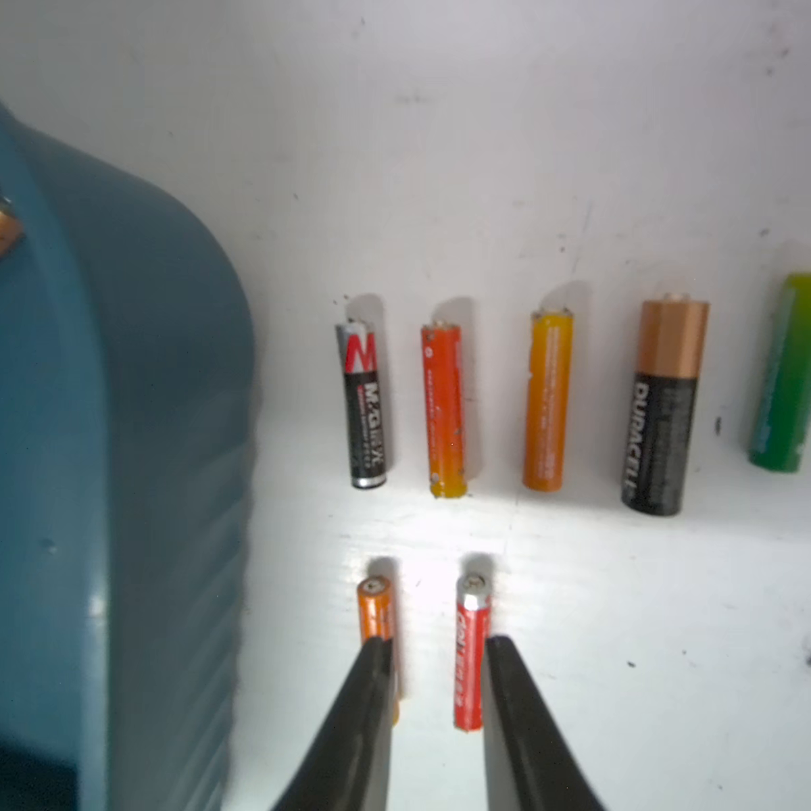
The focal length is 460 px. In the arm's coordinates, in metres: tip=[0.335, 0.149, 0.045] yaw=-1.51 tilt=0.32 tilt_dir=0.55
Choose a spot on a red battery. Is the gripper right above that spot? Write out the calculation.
Red battery: pixel (468, 653)
Going straight down, the gripper lands at: (447, 563)
Gap right in the picture: about 0.007 m
Gap up in the picture: about -0.020 m
Picture right, in the arm's axes = (cos(yaw), sin(yaw)) = (cos(-1.51), sin(-1.51)) = (0.061, -0.998)
Picture up, in the arm's axes = (-sin(yaw), cos(yaw)) = (0.998, 0.061)
Move = gap right * picture right + gap up * picture up = 0.007 * (0.061, -0.998) + (-0.020) * (0.998, 0.061) = (-0.020, -0.008) m
New position = tip + move = (0.335, 0.149) + (-0.020, -0.008) = (0.315, 0.141) m
Distance to move = sqrt((-0.020)^2 + (-0.008)^2) = 0.022 m
Lined up (within 0.02 m)? 0.022 >= 0.02, so no
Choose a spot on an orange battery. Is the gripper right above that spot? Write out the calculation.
Orange battery: pixel (377, 610)
Going straight down, the gripper lands at: (447, 563)
Gap right in the picture: about -0.020 m
Gap up in the picture: about -0.011 m
Picture right, in the arm's axes = (cos(yaw), sin(yaw)) = (cos(-1.51), sin(-1.51)) = (0.061, -0.998)
Picture up, in the arm's axes = (-sin(yaw), cos(yaw)) = (0.998, 0.061)
Move = gap right * picture right + gap up * picture up = -0.020 * (0.061, -0.998) + (-0.011) * (0.998, 0.061) = (-0.012, 0.019) m
New position = tip + move = (0.335, 0.149) + (-0.012, 0.019) = (0.323, 0.168) m
Distance to move = sqrt((-0.012)^2 + 0.019^2) = 0.022 m
Lined up (within 0.02 m)? 0.022 >= 0.02, so no
